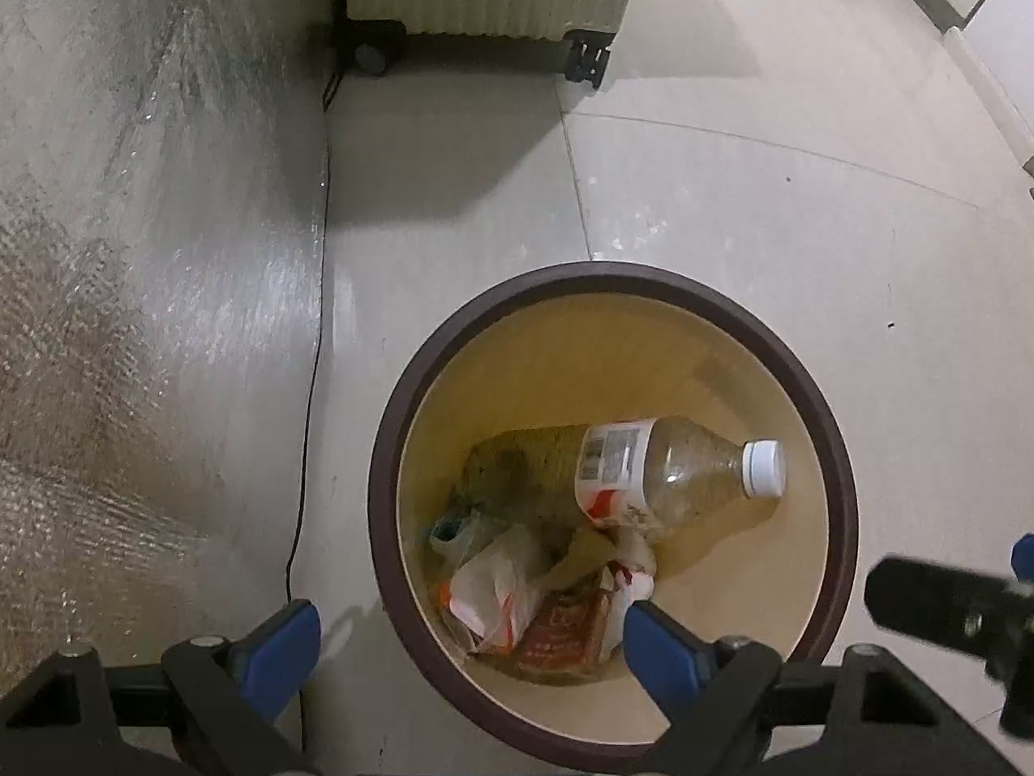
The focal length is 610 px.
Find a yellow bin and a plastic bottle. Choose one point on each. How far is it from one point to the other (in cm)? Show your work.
Yellow bin: at (578, 342), depth ≈ 33.8 cm
Plastic bottle: at (655, 473), depth ≈ 33.8 cm
Gap in the image plane ≈ 8.7 cm
Depth gap = 33.8 − 33.8 = 0.0 cm
Straight-line distance = √(gap in the image plane² + depth gap²) = √(8.7² + 0.0²) = 8.7 cm
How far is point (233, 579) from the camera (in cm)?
30.7
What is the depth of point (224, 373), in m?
0.29
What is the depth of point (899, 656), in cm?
51.8
